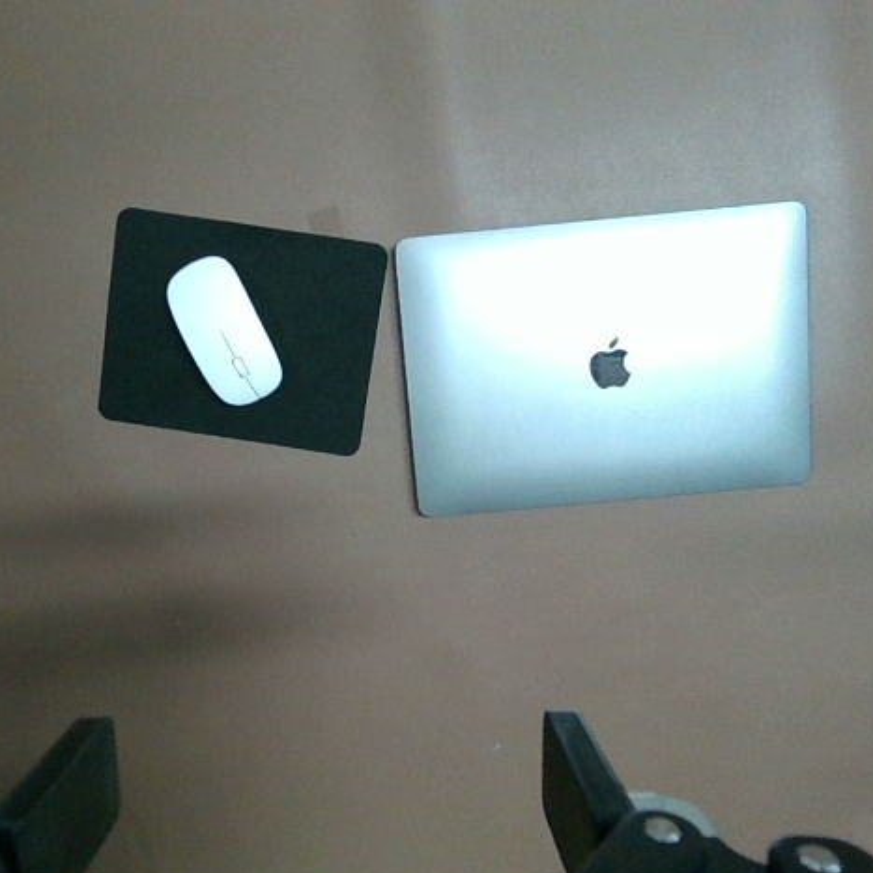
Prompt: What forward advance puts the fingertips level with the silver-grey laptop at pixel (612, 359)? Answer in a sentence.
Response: The along-axis distance from the fingertips to the silver-grey laptop at pixel (612, 359) works out to 0.390 m.

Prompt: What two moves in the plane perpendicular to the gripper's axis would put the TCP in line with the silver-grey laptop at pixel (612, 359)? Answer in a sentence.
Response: The in-plane displacement from the gripper axis to the silver-grey laptop at pixel (612, 359) amounts to 0.184 m to the right and 0.101 m up.

